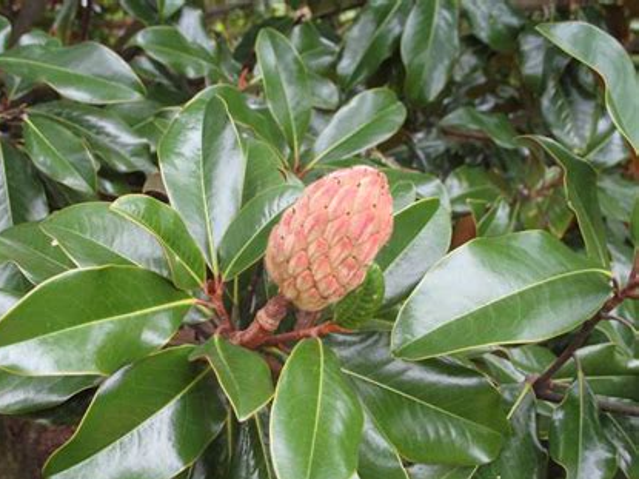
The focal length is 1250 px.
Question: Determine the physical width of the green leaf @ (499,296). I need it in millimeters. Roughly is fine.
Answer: Roughly 66 mm.

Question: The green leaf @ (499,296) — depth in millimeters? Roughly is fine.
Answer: 775 mm.

